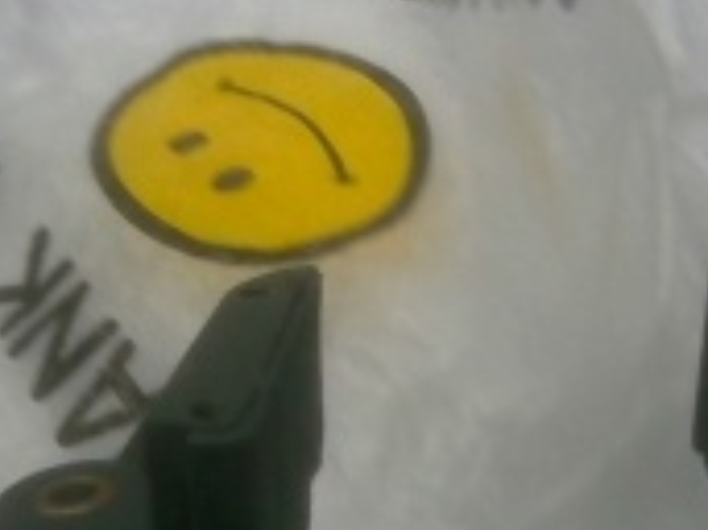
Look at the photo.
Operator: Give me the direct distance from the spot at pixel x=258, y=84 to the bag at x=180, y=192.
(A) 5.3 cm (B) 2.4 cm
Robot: (A)
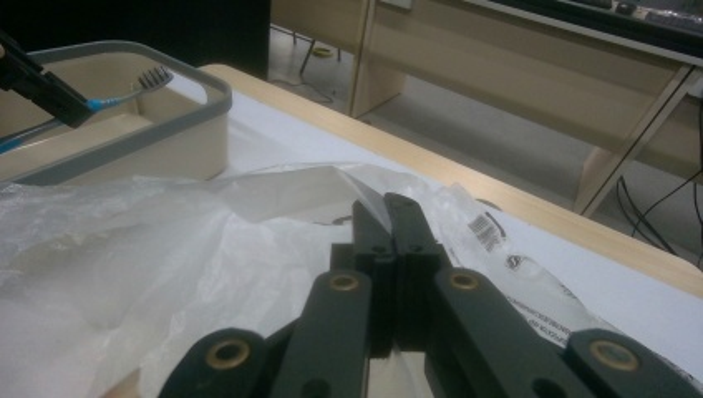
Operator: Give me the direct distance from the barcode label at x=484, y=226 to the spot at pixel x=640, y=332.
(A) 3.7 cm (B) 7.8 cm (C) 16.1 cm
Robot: (C)
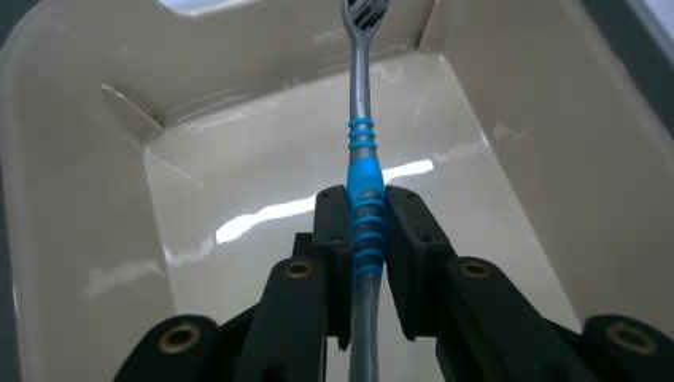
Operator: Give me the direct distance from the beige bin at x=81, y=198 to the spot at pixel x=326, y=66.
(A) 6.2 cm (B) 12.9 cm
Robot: (B)
